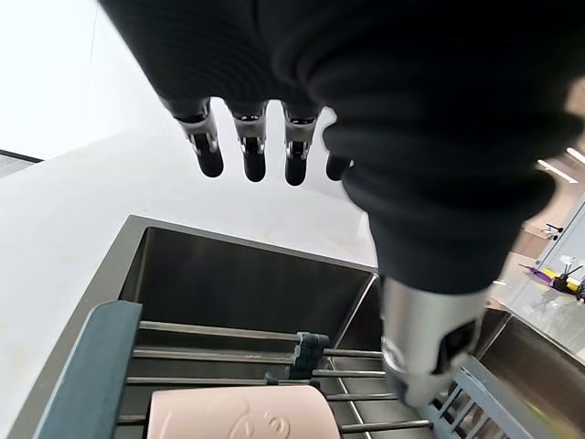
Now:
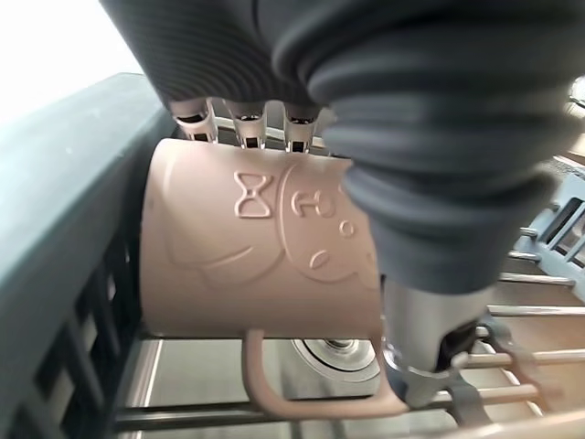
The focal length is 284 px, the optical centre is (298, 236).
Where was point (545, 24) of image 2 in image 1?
on the gripper
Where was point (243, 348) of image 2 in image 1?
out of view
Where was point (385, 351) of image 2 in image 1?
on the gripper
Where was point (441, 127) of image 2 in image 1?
on the gripper
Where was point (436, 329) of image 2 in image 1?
on the gripper
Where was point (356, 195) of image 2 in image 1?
on the gripper
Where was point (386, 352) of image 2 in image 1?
on the gripper
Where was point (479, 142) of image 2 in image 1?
on the gripper
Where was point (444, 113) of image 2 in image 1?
on the gripper
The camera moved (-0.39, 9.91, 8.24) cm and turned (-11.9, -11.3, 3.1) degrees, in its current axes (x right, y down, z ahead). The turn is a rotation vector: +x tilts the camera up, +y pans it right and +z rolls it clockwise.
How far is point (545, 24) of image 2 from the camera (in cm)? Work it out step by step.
Same point in image 1: it moves with the camera, so can't triangulate
Estimated depth ≈ 3.8 cm
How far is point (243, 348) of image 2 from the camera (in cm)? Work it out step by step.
Same point in image 1: out of view, so can't triangulate
Estimated depth ≈ 8.9 cm
